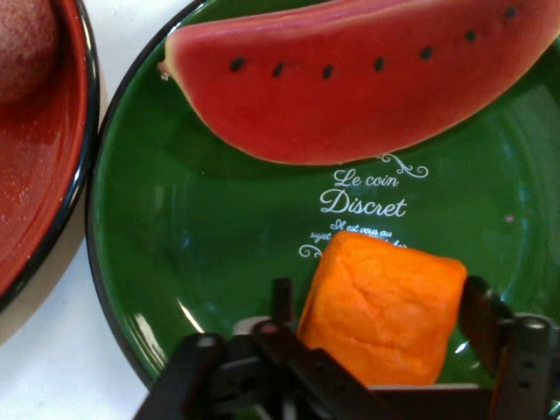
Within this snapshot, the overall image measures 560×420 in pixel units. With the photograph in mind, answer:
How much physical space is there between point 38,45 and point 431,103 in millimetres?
170

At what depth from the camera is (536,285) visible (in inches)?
9.20

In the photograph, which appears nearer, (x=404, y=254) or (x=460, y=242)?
(x=404, y=254)

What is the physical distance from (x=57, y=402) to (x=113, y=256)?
0.239 feet

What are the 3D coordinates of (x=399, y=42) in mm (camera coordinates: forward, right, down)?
(190, 42, -60)

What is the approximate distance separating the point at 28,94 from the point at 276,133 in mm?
123

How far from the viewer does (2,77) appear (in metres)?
0.23

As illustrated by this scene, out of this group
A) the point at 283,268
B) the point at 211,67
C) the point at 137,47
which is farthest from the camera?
the point at 137,47

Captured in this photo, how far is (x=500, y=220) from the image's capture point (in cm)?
24.2

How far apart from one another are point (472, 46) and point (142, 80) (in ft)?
0.44

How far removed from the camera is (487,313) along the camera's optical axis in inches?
6.30

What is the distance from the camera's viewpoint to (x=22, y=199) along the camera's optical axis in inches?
9.90

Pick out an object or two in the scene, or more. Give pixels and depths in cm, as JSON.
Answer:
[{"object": "slice", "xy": [350, 97], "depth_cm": 20.6}, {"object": "green plate", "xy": [176, 237], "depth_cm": 24.3}, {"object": "orange chunk", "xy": [381, 306], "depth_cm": 18.1}]

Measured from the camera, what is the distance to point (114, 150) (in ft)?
0.73

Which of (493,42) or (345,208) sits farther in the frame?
(345,208)

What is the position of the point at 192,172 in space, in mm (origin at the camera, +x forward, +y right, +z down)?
(250, -41, -17)

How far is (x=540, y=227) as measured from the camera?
9.43 inches

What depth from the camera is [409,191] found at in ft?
0.81
